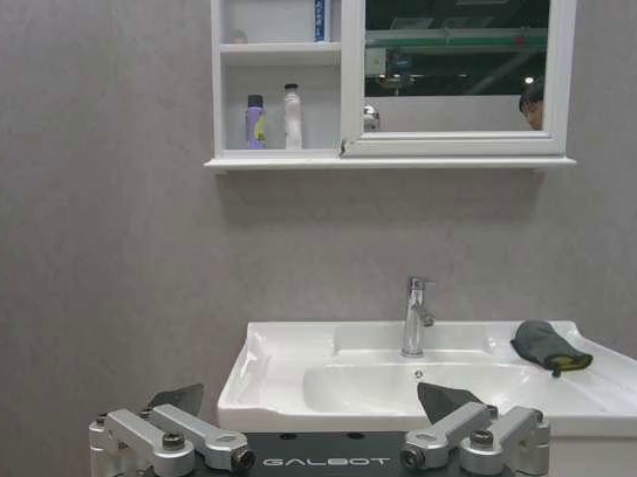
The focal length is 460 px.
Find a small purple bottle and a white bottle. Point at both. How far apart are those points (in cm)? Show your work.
Small purple bottle: pixel (255, 111), depth ~ 97.2 cm
White bottle: pixel (292, 102), depth ~ 97.8 cm
Difference across the image ~ 8.0 cm
Depth difference = 97.8 - 97.2 = 0.6 cm
Total distance = sqrt(difference across the image**2 + depth difference**2) = sqrt(8.0**2 + 0.6**2) = 8.0 cm
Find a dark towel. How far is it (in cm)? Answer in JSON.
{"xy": [536, 341], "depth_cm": 99.5}
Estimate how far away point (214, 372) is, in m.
1.127
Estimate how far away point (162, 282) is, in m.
1.099
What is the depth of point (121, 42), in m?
1.029
